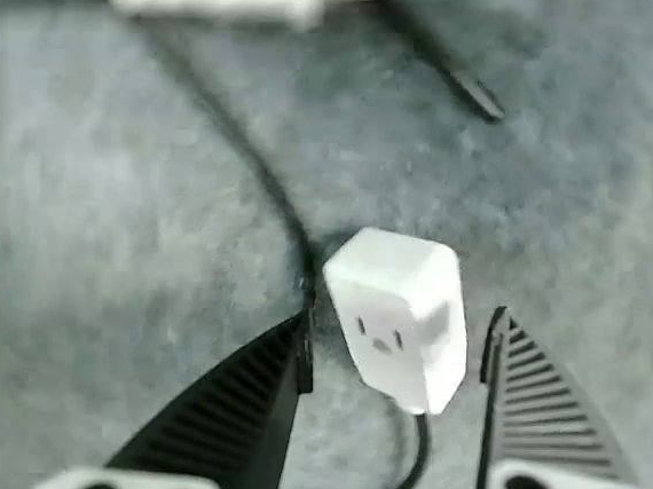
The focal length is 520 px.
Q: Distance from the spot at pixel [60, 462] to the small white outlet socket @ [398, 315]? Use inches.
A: 5.5
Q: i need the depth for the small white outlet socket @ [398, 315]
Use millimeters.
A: 119
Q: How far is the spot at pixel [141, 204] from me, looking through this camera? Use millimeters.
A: 139
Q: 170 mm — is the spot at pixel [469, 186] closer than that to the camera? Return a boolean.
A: True
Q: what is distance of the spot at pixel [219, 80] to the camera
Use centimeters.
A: 12.6
